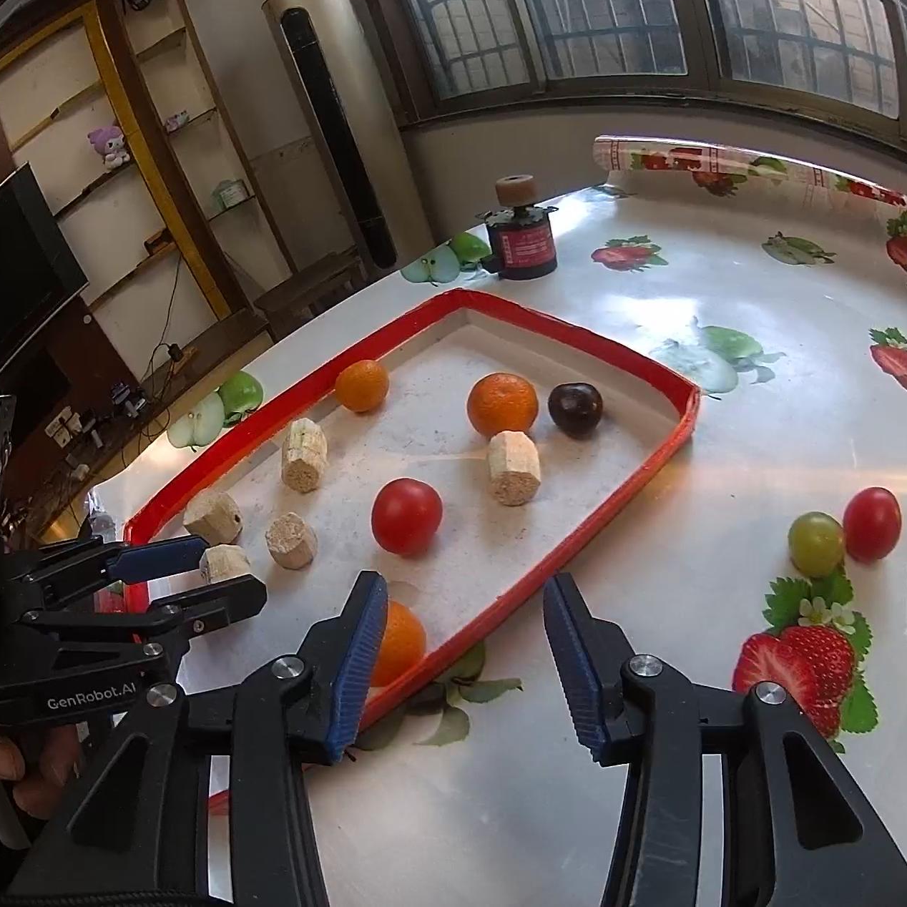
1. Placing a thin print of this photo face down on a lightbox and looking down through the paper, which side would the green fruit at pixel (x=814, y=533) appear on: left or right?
left
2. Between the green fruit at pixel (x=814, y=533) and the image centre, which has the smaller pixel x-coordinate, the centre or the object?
the centre
